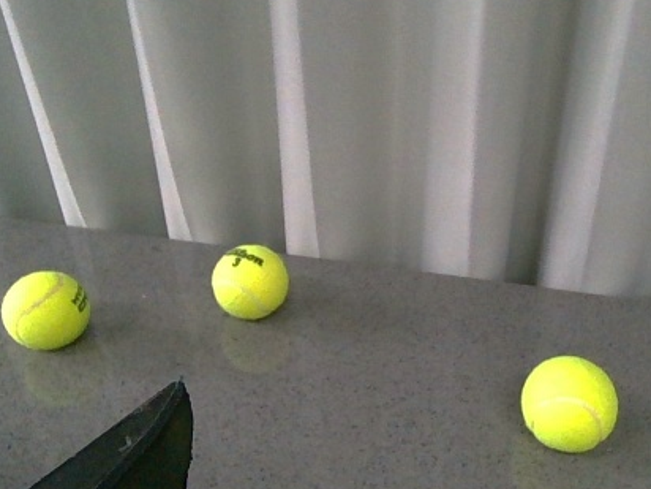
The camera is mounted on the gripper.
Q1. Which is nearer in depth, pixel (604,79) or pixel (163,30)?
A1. pixel (604,79)

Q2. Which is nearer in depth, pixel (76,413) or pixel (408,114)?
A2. pixel (76,413)

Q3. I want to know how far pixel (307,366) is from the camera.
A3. 54.2 cm

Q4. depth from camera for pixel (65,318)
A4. 55.5 cm

